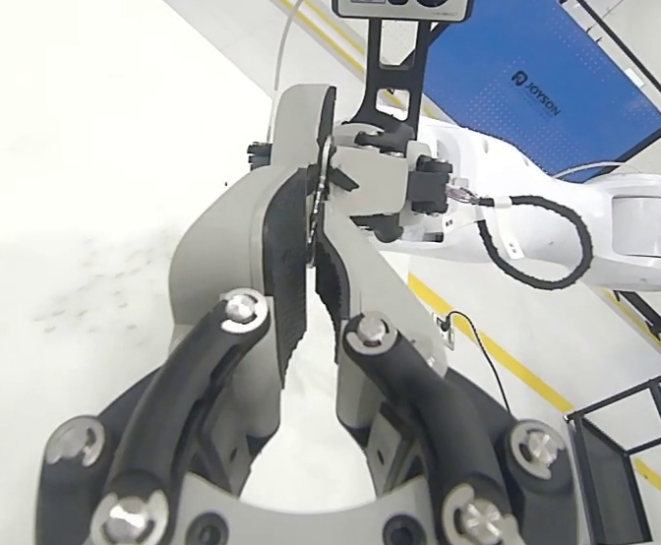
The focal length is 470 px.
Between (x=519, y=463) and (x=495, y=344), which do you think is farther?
(x=495, y=344)

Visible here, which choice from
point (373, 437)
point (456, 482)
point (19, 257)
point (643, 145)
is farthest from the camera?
point (643, 145)

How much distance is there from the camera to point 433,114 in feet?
10.174

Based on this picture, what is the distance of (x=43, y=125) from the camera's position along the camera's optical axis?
0.366 metres

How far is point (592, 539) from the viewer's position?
1.793m

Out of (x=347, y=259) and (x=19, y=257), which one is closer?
(x=347, y=259)

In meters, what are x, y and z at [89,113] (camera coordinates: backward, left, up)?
(-0.406, 0.222, 0.144)

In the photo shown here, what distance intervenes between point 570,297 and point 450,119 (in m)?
1.403

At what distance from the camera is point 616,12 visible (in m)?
4.945

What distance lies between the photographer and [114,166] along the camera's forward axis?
0.396 meters

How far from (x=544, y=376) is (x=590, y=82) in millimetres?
1781

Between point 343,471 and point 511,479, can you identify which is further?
point 343,471

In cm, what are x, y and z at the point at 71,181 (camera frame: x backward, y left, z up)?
(-36.0, 20.7, 7.2)

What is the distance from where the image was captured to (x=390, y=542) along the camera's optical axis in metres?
0.067

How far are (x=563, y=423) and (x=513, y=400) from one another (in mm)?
350

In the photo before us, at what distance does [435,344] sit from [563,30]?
10.377 feet

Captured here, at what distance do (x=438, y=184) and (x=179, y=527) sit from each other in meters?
0.152

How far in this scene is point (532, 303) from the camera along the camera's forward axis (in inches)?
104.93

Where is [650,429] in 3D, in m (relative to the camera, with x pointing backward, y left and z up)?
(-2.693, -1.757, -0.861)

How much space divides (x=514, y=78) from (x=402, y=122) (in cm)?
299.8

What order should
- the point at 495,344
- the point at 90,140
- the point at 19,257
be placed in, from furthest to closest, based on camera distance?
1. the point at 495,344
2. the point at 90,140
3. the point at 19,257

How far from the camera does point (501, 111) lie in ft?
9.767

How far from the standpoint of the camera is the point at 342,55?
9.462 feet
